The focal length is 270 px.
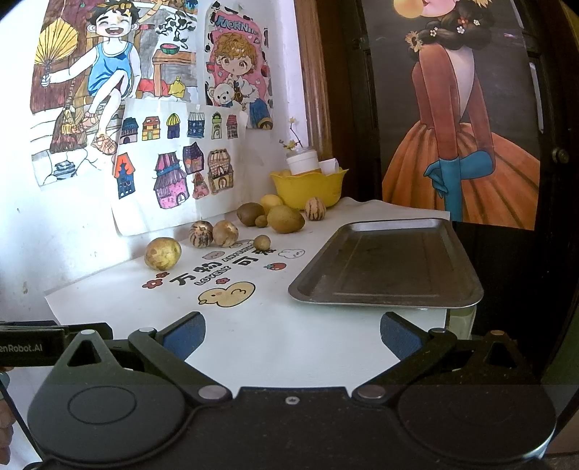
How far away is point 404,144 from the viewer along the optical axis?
0.865m

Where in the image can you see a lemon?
(271, 201)

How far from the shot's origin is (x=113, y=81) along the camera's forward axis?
0.341 m

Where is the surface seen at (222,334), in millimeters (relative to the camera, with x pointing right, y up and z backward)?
(-68, -82, -242)

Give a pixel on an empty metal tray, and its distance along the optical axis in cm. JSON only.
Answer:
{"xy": [389, 266], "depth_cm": 35.1}

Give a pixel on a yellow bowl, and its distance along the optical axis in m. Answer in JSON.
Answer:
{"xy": [308, 186], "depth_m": 0.664}

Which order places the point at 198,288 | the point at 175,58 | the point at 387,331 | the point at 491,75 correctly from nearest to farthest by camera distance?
the point at 387,331
the point at 198,288
the point at 175,58
the point at 491,75

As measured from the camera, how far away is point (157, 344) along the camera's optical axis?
2.87 inches

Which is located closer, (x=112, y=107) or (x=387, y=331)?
(x=387, y=331)

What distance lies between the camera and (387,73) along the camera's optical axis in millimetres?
796

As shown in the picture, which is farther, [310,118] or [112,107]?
[310,118]

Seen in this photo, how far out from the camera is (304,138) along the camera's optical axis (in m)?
0.817

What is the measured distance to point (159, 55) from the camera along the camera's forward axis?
403 mm

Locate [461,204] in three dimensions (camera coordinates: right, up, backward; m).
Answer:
(0.596, 0.160, -0.813)

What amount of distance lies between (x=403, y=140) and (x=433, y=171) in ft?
0.509

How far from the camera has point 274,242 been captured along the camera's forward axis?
0.499 m

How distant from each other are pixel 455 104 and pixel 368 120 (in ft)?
1.109

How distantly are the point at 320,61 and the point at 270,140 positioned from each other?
12.35 inches

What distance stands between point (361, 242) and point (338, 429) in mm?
424

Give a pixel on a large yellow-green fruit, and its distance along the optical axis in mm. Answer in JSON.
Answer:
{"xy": [163, 253], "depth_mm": 379}

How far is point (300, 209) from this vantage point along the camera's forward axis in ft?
2.390
